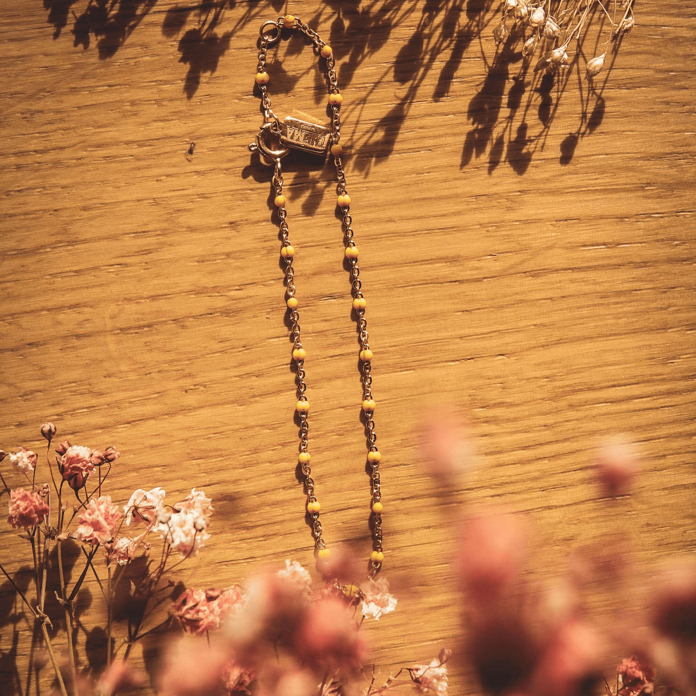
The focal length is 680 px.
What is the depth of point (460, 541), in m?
0.106
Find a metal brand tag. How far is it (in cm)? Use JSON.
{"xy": [305, 135], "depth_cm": 10.8}
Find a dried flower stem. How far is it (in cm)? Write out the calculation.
Location: (67, 618)
Endpoints: (59, 539), (76, 695)
Apparent size = sqrt((76 - 59)^2 + (695 - 539)^2) = 157 px
Real size: about 2.3 cm
Distance = focal length * real size / apparent size = 680 * 2.3 / 157 = 10.0 cm
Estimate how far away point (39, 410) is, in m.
0.106
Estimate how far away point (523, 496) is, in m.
0.108
